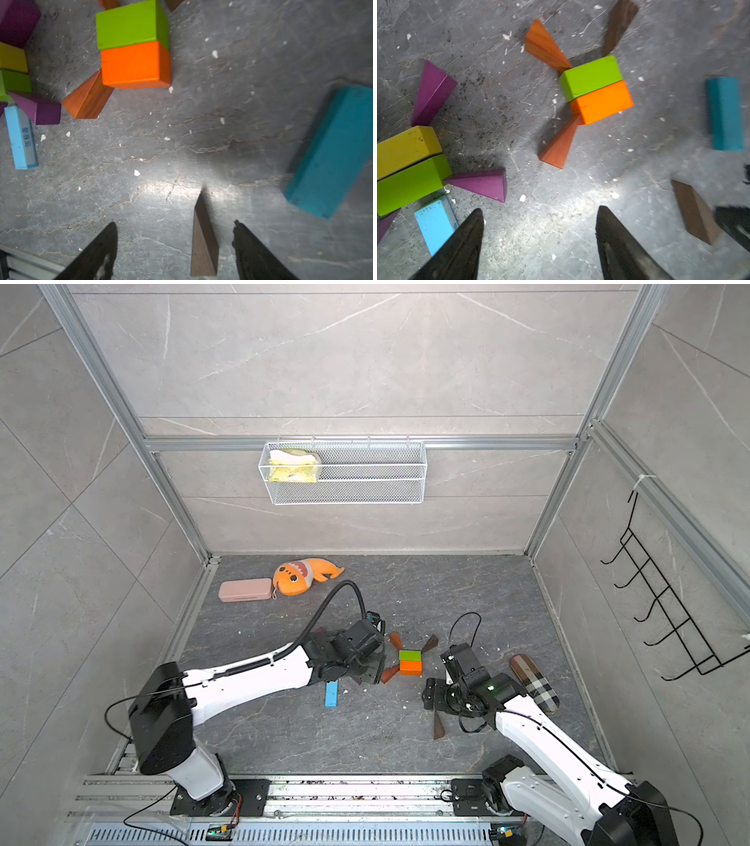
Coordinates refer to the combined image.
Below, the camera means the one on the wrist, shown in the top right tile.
**Question:** For alignment with the green brick @ (x=591, y=76), is a left correction of the hand required?
[a] Yes
[b] No
**Answer:** b

**Question:** In the wrist camera, up or down from the end effector centerline, how far is the green brick @ (x=591, y=76)?
[a] down: 0.041 m
[b] up: 0.041 m
**Answer:** b

**Question:** Tool tip moves 0.07 m along its heading. Still short of the dark wedge @ (x=620, y=20) afterwards?
[a] No
[b] Yes
**Answer:** b

**Question:** lateral offset of the orange brick @ (x=602, y=101) from the end effector's fingertips.
[a] right: 0.069 m
[b] left: 0.069 m
**Answer:** a

**Question:** If I want the fingers aimed exactly at the light-blue bar @ (x=436, y=223), how do I shift them without going forward?
[a] left: 0.105 m, down: 0.080 m
[b] right: 0.105 m, up: 0.080 m
[c] left: 0.105 m, up: 0.080 m
[d] right: 0.105 m, down: 0.080 m
**Answer:** a

**Question:** The orange brick @ (x=602, y=101): still ahead of the fingertips after they advance 0.048 m in the direction they face?
[a] Yes
[b] No
**Answer:** a

**Question:** How far is the orange brick @ (x=602, y=101) from the tool's pointing line, up or down, in the wrist camera image?
**Answer:** up: 0.019 m

**Question:** left/right + up/down from the gripper's centerline to the dark wedge @ (x=620, y=20)
[a] right: 0.093 m, down: 0.092 m
[b] left: 0.093 m, down: 0.092 m
[c] left: 0.093 m, up: 0.092 m
[d] right: 0.093 m, up: 0.092 m
**Answer:** d

